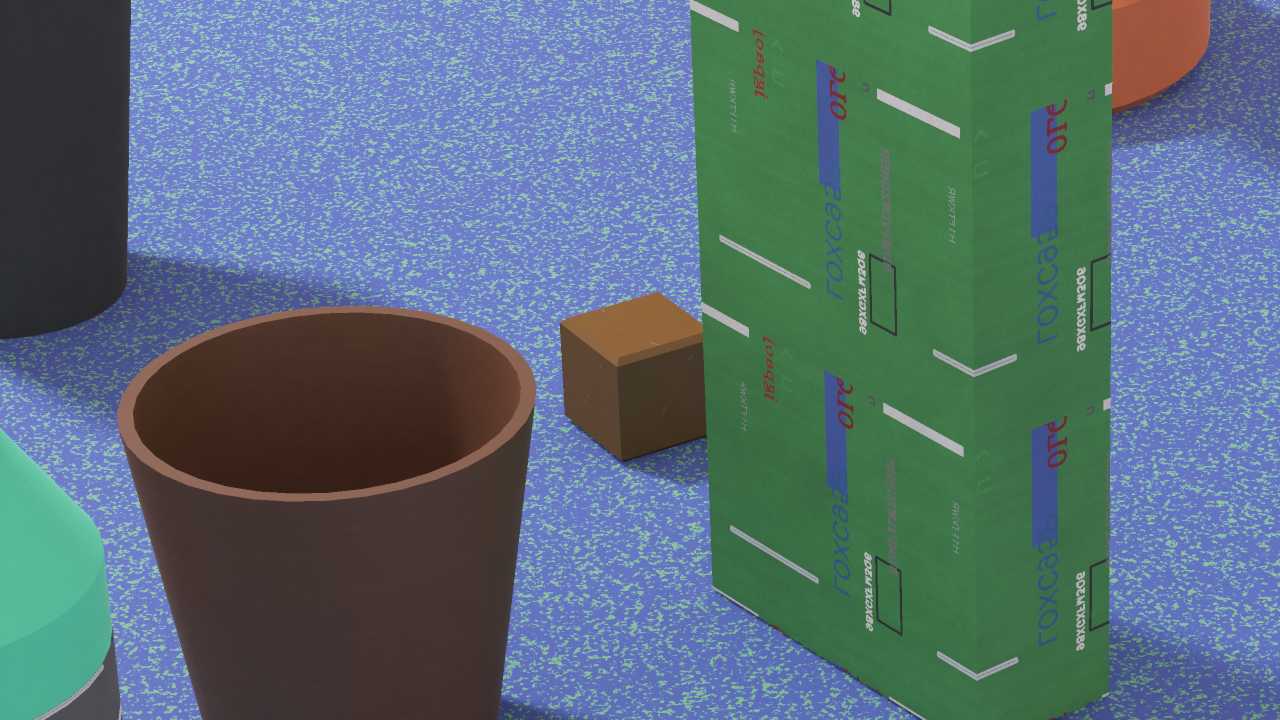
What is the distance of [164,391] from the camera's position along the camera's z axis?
910mm

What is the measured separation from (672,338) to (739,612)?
0.264 ft

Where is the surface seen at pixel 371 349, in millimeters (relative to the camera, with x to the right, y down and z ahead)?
(-53, -2, 928)

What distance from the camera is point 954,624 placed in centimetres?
90.7

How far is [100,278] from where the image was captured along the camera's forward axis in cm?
110.0

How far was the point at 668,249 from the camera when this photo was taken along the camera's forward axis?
1.123 metres

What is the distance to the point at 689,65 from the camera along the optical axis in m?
1.221

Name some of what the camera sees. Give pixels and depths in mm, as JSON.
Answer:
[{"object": "block", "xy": [635, 375], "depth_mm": 1019}]

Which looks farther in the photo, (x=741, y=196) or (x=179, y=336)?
(x=179, y=336)

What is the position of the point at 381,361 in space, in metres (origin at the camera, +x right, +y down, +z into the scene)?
(-0.051, 0.000, 0.928)

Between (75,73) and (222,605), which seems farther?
(75,73)

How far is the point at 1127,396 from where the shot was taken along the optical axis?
3.433 ft

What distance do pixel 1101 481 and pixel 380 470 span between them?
0.473 feet

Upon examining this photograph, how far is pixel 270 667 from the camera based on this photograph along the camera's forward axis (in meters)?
0.884

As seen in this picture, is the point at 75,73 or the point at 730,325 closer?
the point at 730,325

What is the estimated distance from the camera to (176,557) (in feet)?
2.896

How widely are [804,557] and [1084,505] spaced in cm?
6.5

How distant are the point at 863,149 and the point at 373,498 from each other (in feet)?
0.376
